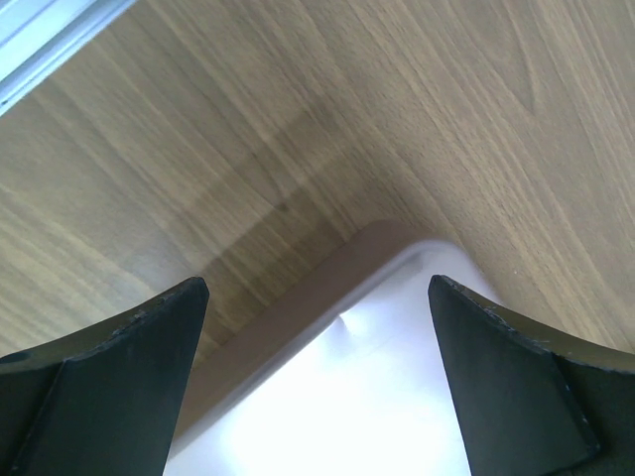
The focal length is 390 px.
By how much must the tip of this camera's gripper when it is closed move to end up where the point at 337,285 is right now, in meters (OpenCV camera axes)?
(0.010, 0.003, 0.031)

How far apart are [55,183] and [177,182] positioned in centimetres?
5.4

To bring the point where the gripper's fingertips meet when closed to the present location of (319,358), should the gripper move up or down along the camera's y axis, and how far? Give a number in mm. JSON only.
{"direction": "down", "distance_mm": 33}

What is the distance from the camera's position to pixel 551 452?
7.3 centimetres

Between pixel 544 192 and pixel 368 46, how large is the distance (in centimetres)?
14.5

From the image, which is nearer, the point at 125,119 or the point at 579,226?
the point at 125,119

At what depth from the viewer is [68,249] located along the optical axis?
0.615ft

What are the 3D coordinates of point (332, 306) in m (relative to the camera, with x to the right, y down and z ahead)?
(0.005, 0.029, 0.168)

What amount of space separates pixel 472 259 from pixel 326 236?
0.097 m

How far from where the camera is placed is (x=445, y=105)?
0.702ft

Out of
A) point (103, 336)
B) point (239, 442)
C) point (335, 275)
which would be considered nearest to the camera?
point (103, 336)

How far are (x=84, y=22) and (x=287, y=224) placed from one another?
5.15 inches

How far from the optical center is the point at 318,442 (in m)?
0.181

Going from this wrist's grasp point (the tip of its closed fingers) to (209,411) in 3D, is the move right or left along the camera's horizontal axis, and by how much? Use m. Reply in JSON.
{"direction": "left", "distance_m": 0.045}

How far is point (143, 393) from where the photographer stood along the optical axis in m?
0.100

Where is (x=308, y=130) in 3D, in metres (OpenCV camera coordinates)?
(-0.007, -0.057, 0.200)

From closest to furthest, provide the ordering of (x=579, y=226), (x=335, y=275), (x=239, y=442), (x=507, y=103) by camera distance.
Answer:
(x=239, y=442) → (x=335, y=275) → (x=507, y=103) → (x=579, y=226)

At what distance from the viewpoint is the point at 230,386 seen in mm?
168

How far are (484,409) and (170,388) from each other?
90 mm

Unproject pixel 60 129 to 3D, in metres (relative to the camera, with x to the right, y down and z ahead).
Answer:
(-0.118, -0.050, 0.174)

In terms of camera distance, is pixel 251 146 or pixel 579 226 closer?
pixel 251 146

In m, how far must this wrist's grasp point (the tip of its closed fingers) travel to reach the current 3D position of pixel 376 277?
0.033

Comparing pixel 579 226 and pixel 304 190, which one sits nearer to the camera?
pixel 304 190

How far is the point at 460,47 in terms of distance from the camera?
20.8cm

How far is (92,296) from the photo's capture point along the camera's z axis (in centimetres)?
19.6

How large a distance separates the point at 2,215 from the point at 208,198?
9.3 cm

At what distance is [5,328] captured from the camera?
0.624 ft
